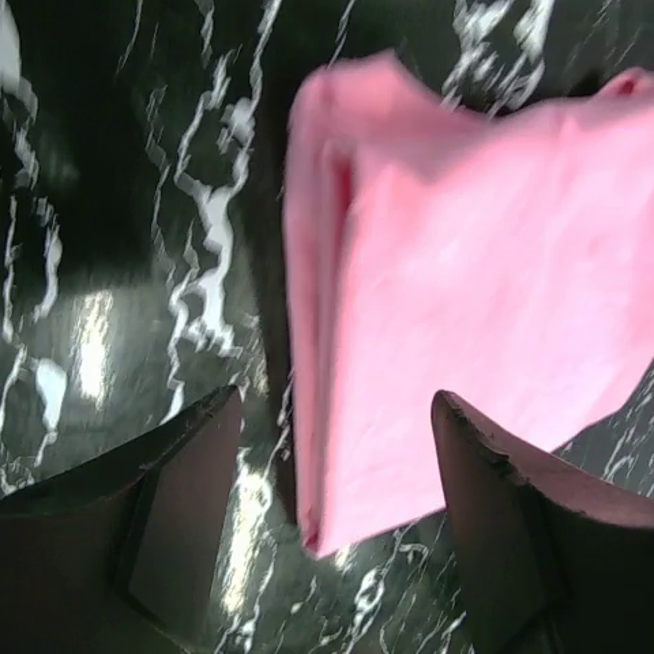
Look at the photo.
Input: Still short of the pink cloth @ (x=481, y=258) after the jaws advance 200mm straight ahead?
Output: nope
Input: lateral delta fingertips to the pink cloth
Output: Best guess: 57mm right.
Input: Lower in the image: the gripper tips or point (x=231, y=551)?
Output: Point (x=231, y=551) is lower in the image.
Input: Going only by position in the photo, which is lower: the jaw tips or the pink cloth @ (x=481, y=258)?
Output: In the photo, the jaw tips appear lower than the pink cloth @ (x=481, y=258).
